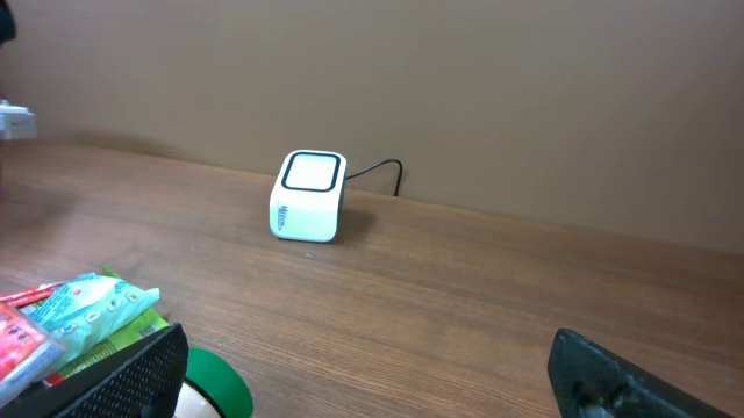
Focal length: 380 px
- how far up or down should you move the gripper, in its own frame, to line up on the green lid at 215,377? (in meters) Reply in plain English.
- Move the gripper 0.118 m down.
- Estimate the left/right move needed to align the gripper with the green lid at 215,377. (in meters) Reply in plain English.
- Looks like 0.094 m left.
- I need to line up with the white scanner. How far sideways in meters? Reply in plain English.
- 0.082 m left or so.
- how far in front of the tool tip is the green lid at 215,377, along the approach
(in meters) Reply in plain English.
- 0.092 m along the approach axis.
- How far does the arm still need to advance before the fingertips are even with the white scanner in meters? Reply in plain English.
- Approx. 0.368 m.
